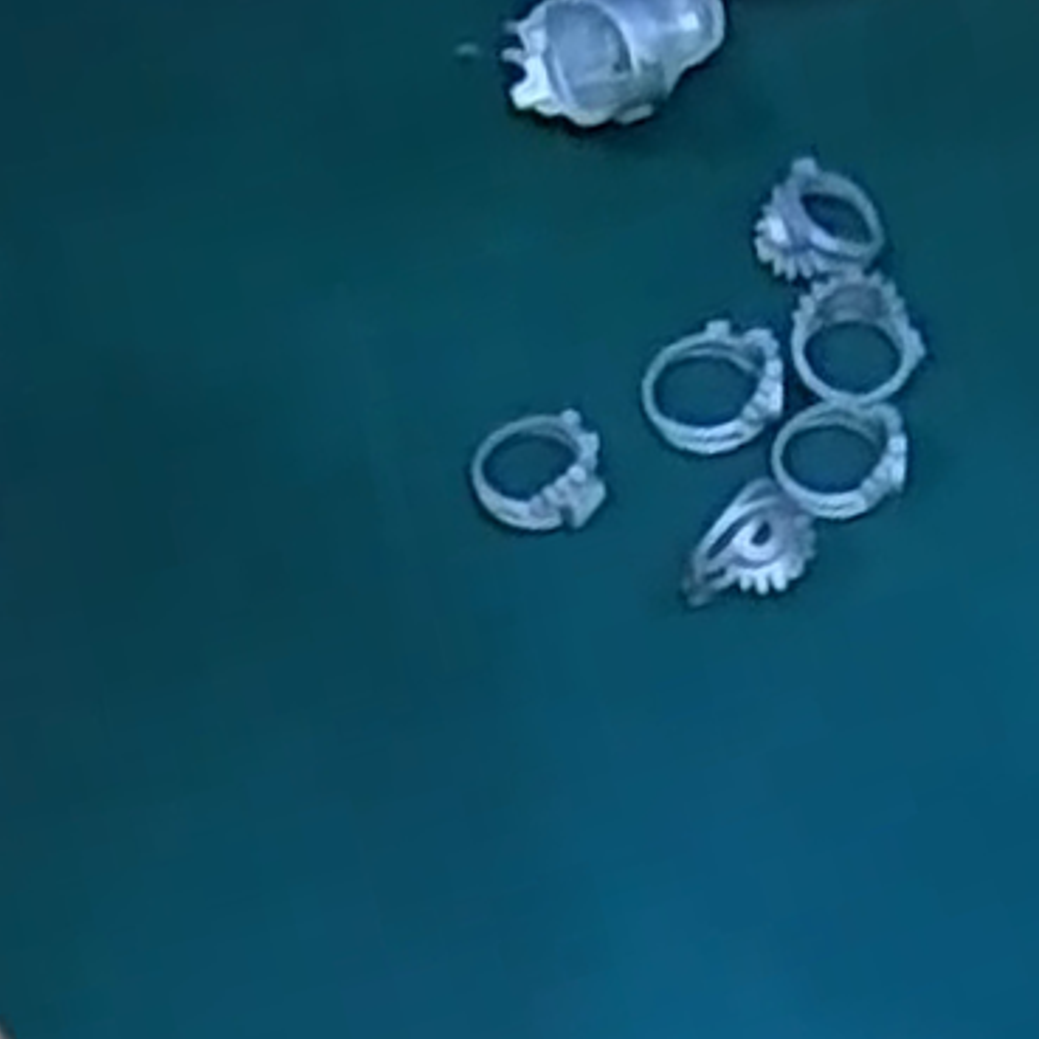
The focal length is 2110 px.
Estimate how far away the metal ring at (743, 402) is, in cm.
35.4
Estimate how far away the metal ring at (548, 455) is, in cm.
35.0
